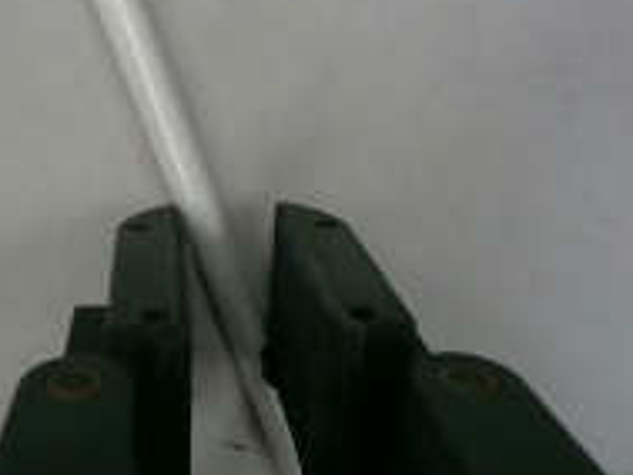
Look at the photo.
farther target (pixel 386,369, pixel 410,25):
pixel 410,25
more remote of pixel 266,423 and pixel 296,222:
pixel 266,423
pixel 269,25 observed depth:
11.0cm
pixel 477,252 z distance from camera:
12.1cm
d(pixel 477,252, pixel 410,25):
3.7cm
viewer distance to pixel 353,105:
11.4cm
